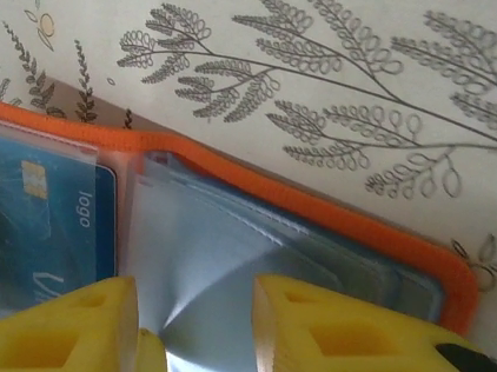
[request] Would a rightward motion of the gripper carry it toward the blue credit card near (40, 204)?
[reply] No
[request] Is the orange folding card holder near (412, 251) right or left of the gripper's fingertips from this viewpoint?
[reply] Right
[request] Suppose the orange folding card holder near (412, 251) doesn't move. Would the blue credit card near (40, 204) have to travel farther from the camera or closer to the camera to reach it?
[reply] Closer
